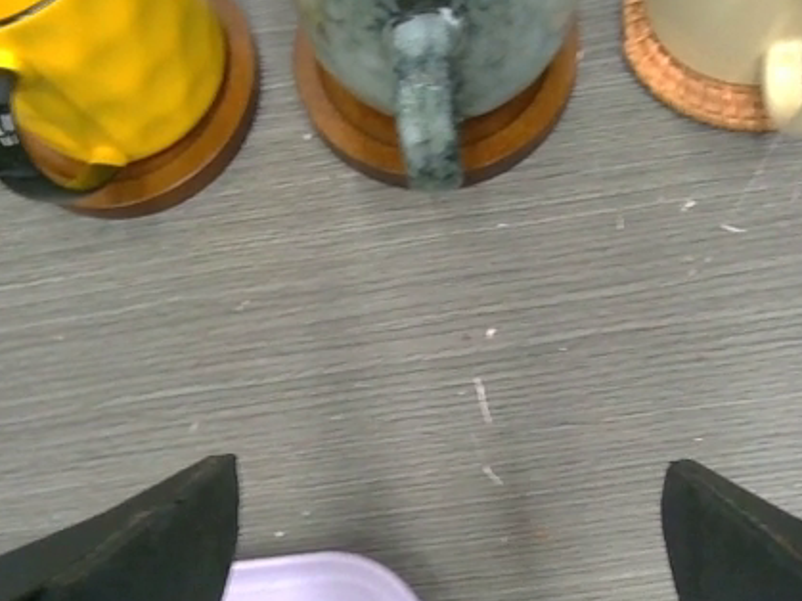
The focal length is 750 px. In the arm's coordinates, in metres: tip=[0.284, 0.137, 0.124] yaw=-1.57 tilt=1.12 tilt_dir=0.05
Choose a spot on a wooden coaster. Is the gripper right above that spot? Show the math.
Wooden coaster: at (360, 133)
Going straight down, the gripper lands at: (484, 516)
Error right in the image ≈ -0.044 m
Error up in the image ≈ 0.139 m
Image right, in the arm's axes = (cos(yaw), sin(yaw)) = (cos(-1.57), sin(-1.57)) = (0.001, -1.000)
Image up, in the arm's axes = (-sin(yaw), cos(yaw)) = (1.000, 0.001)
Move = error right × image right + error up × image up = -0.044 × (0.001, -1.000) + 0.139 × (1.000, 0.001) = (0.139, 0.044) m
New position = tip + move = (0.284, 0.137) + (0.139, 0.044) = (0.423, 0.181) m
Length of the move = √(0.139² + 0.044²) = 0.146 m
Lined up (within 0.02 m)? 0.146 ≥ 0.02, so no
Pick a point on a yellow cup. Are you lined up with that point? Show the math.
Yellow cup: at (75, 27)
Going straight down, the gripper lands at: (484, 516)
Error right in the image ≈ -0.111 m
Error up in the image ≈ 0.132 m
Image right, in the arm's axes = (cos(yaw), sin(yaw)) = (cos(-1.57), sin(-1.57)) = (0.001, -1.000)
Image up, in the arm's axes = (-sin(yaw), cos(yaw)) = (1.000, 0.001)
Move = error right × image right + error up × image up = -0.111 × (0.001, -1.000) + 0.132 × (1.000, 0.001) = (0.132, 0.111) m
New position = tip + move = (0.284, 0.137) + (0.132, 0.111) = (0.416, 0.248) m
Length of the move = √(0.132² + 0.111²) = 0.172 m
Lined up (within 0.02 m)? 0.172 ≥ 0.02, so no
